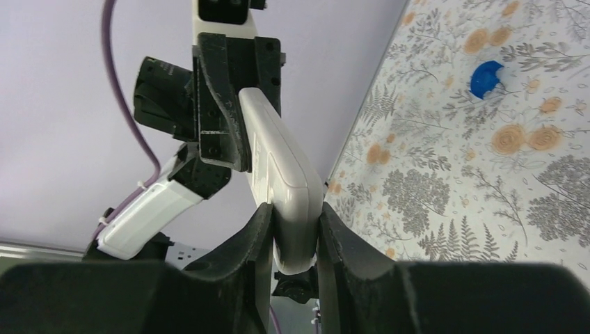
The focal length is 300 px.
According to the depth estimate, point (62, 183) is 70.5 cm from the camera.
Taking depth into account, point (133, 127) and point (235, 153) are 21.4 cm apart.
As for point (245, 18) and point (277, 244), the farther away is point (245, 18).
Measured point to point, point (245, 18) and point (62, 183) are 70.0 cm apart.
